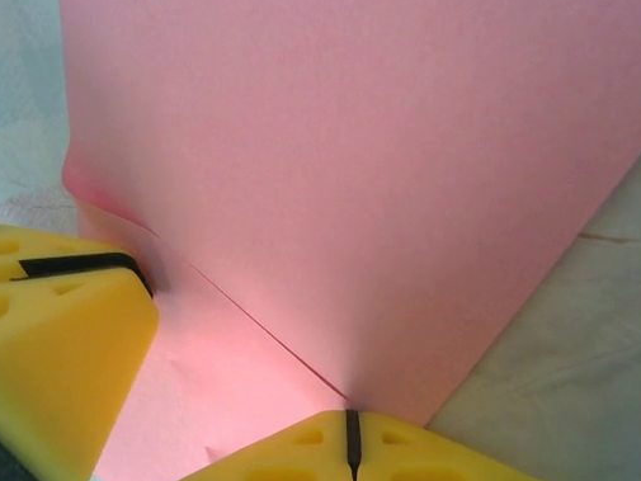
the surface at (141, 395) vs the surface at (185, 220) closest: The surface at (185, 220).
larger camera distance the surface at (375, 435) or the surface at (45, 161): The surface at (45, 161).
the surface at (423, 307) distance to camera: 0.071 m.
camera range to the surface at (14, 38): 0.109 m.
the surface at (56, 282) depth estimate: 0.097 m.
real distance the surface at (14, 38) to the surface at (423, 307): 0.103 m.
